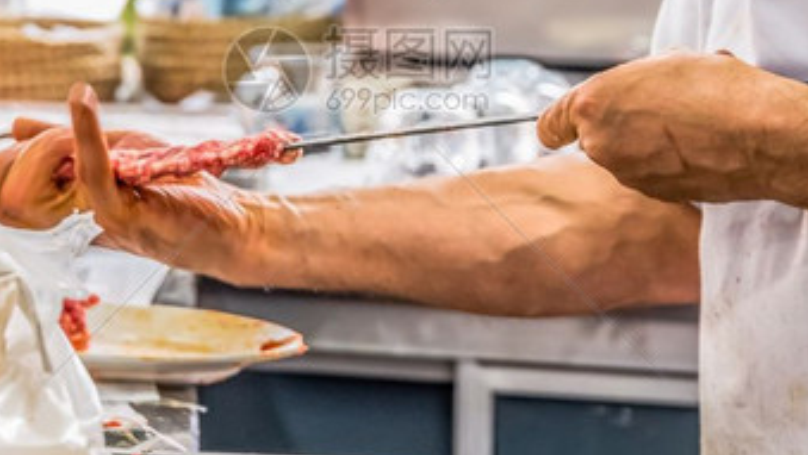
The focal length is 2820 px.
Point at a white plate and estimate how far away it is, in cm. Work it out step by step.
Position in the image: (182, 344)
Endpoints: (89, 344), (306, 346)
Size in pixels = √((306 - 89)² + (346 - 344)²) = 217 px
True size ≈ 13.3 cm
Depth = focal length · true size / size in pixels = 2820 · 13.3 / 217 = 172.8 cm
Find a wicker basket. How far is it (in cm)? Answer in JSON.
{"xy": [8, 55], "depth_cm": 280.7}
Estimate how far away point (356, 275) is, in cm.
179.4
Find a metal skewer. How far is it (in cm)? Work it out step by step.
Position in the image: (411, 132)
Endpoints: (284, 148), (537, 117)
Size in pixels = √((537 - 284)² + (148 - 117)²) = 255 px
True size ≈ 14.0 cm
Depth = focal length · true size / size in pixels = 2820 · 14.0 / 255 = 154.8 cm
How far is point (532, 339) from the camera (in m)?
2.010
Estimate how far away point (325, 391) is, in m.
2.024
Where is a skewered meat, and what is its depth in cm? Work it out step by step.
Position in the image: (196, 158)
Endpoints: (58, 177), (299, 139)
Size in pixels = √((299 - 58)² + (177 - 139)²) = 244 px
True size ≈ 13.8 cm
Depth = focal length · true size / size in pixels = 2820 · 13.8 / 244 = 159.5 cm
